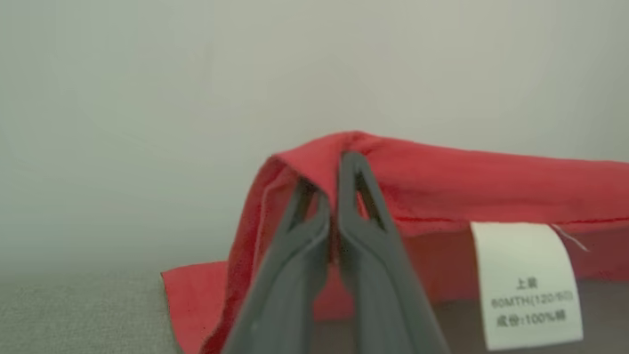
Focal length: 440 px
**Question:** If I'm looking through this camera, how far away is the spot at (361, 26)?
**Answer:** Estimated at 447 mm.

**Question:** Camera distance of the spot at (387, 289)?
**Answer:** That's 70 mm.

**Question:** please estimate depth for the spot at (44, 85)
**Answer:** 377 mm, roughly.

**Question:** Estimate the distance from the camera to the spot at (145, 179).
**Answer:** The camera is 446 mm from the spot at (145, 179).

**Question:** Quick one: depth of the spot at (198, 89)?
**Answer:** Roughly 422 mm.

